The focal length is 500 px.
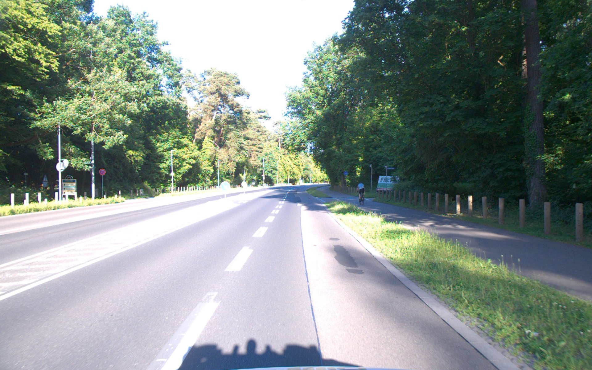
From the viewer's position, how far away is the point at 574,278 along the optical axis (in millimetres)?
7889

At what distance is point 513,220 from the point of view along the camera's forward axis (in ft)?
57.6

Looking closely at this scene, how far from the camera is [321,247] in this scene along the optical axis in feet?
40.0

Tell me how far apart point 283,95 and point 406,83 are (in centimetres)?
5187

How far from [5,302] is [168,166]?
63288mm

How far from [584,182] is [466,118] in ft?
26.5

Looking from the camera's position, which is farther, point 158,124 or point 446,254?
point 158,124

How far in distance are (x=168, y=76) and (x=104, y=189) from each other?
16434mm

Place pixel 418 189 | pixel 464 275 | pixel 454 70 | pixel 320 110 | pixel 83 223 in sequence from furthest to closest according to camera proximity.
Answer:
1. pixel 320 110
2. pixel 418 189
3. pixel 454 70
4. pixel 83 223
5. pixel 464 275

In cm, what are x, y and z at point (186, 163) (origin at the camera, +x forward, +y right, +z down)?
(7147, -1640, -250)

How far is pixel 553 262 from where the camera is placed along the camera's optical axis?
9.31 meters

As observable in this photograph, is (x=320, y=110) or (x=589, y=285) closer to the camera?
(x=589, y=285)

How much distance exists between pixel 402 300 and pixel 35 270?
6.23m

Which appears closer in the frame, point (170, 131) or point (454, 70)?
point (454, 70)

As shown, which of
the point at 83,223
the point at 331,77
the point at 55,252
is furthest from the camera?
the point at 331,77

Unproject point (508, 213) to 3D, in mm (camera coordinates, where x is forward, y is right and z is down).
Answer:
(20127, 8413, 1219)

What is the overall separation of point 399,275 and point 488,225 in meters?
9.62

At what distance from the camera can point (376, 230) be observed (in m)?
16.0

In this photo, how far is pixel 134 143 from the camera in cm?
5493

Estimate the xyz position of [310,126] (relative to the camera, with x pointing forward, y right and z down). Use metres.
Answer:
(73.71, 1.49, -7.83)

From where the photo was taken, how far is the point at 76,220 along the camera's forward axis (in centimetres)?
1944

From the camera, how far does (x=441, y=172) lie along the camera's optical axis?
34.3m

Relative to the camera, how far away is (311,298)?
6.63 m
